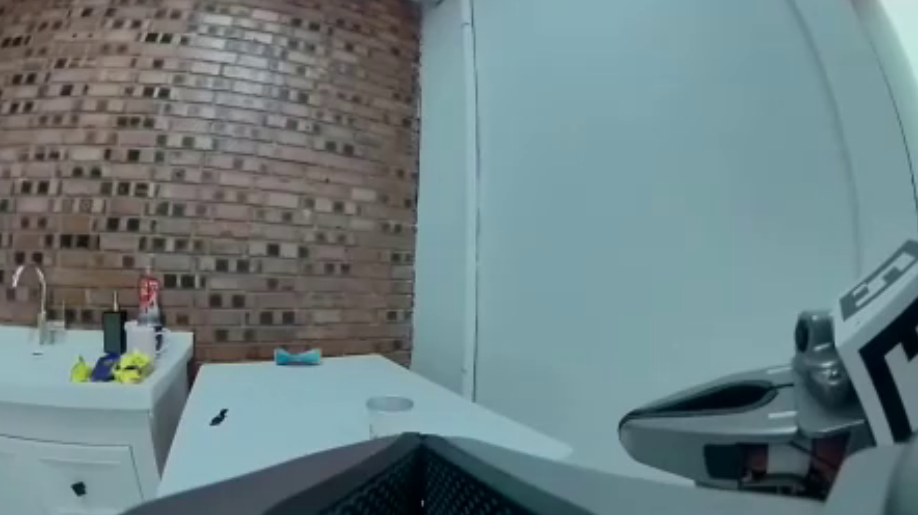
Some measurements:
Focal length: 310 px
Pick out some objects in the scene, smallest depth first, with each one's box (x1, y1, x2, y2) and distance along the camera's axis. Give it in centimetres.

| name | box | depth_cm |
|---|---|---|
| white cup | [366, 397, 415, 438] | 44.1 |
| white cup | [125, 320, 164, 357] | 69.7 |

